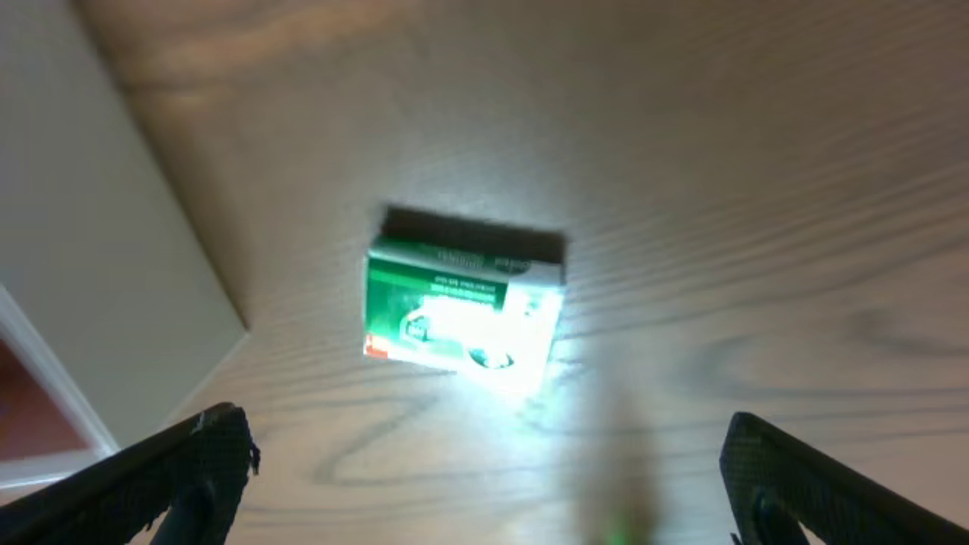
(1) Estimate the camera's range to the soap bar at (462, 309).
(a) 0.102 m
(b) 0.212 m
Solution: (b)
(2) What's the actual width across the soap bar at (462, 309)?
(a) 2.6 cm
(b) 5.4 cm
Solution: (b)
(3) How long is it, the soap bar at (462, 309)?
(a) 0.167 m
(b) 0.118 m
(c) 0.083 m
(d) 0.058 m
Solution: (c)
